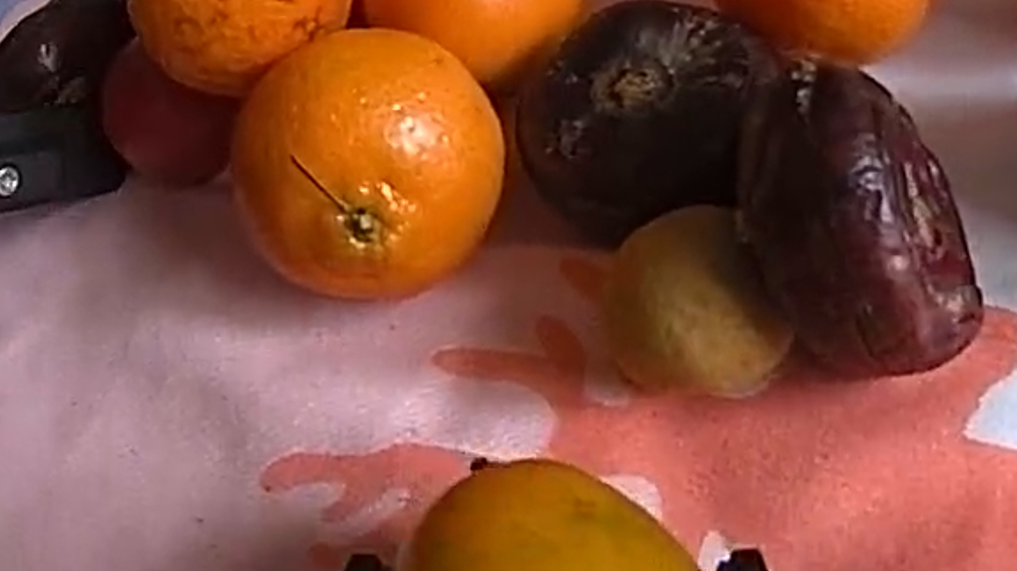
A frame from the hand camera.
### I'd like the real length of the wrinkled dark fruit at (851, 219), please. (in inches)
It measures roughly 1.6 inches.

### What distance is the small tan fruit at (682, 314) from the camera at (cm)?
13.5 centimetres.

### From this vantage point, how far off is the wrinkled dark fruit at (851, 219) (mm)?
It's 118 millimetres away.

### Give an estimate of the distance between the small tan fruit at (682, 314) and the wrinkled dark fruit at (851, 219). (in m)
They're about 0.026 metres apart.

